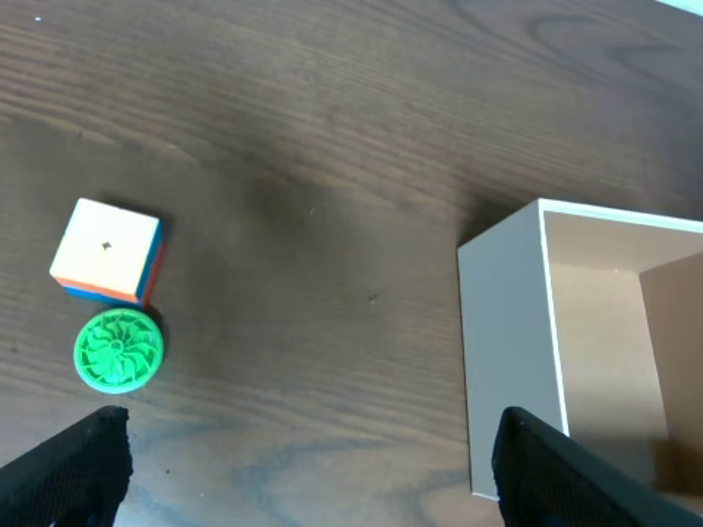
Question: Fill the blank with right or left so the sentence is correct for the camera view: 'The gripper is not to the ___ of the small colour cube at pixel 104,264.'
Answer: left

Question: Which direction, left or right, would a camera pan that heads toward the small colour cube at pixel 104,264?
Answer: left

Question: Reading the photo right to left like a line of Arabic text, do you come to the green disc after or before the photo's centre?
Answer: after

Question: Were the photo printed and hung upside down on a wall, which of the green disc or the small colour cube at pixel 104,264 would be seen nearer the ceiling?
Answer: the green disc

